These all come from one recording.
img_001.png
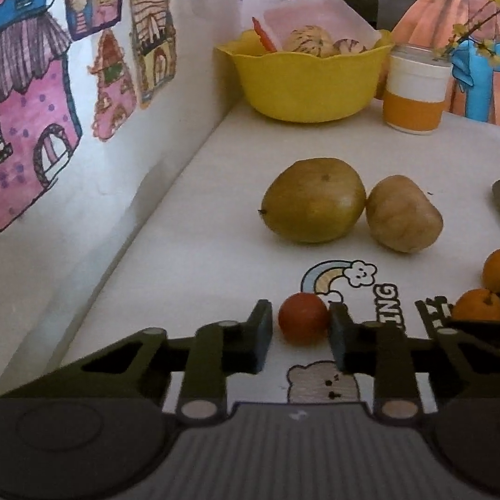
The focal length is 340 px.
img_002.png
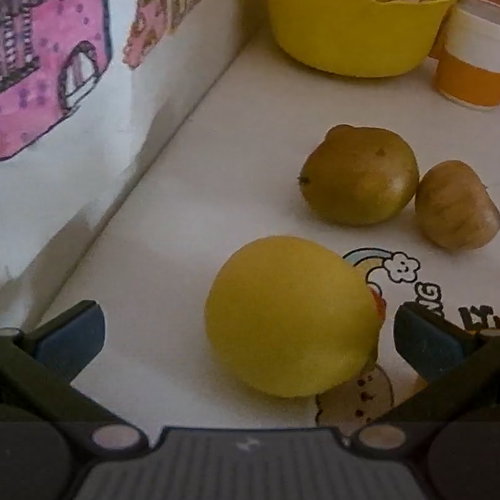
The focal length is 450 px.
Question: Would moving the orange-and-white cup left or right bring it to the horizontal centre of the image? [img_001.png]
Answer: Left

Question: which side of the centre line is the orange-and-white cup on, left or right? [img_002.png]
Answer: Right

